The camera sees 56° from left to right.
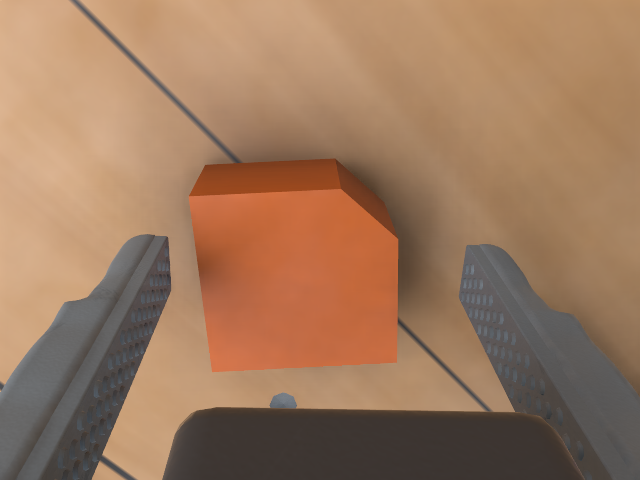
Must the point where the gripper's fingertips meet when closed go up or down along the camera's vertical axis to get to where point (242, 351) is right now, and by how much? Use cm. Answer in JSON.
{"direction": "down", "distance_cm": 2.5}

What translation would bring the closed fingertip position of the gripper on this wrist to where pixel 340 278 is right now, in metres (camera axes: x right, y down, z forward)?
(0.006, 0.003, 0.001)

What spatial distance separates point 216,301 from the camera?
171 mm

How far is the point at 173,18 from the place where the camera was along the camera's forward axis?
0.557 feet

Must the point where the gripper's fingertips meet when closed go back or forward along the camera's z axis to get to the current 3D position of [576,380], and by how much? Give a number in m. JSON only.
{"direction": "back", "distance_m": 0.060}

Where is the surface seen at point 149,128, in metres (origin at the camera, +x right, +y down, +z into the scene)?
(-0.051, -0.033, 0.181)

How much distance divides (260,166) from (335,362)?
0.063 metres

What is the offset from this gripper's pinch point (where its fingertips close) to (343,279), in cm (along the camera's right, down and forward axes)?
(0.7, 0.3, 0.1)

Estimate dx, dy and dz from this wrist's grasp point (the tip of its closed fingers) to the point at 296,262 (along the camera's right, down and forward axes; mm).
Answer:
(-6, -1, -2)

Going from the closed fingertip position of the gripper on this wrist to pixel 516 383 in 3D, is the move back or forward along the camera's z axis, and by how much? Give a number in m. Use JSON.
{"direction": "back", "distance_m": 0.042}

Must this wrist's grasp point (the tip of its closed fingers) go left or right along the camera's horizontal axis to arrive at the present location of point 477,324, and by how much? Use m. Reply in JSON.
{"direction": "right", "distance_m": 0.040}

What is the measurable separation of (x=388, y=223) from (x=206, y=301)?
0.056m

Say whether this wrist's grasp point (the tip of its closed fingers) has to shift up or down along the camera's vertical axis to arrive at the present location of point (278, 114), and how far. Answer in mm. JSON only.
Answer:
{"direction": "up", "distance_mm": 45}

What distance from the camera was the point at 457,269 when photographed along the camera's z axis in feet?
0.665

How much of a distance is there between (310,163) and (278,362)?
0.060 m

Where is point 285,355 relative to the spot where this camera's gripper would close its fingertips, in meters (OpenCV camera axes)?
(-0.009, 0.026, 0.010)

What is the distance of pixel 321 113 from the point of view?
0.594ft

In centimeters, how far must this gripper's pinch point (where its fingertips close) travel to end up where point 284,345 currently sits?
2.7

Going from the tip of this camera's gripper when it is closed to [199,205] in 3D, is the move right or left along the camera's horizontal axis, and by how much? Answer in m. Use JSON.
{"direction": "left", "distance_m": 0.031}

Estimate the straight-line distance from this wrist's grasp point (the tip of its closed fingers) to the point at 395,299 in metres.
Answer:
0.024
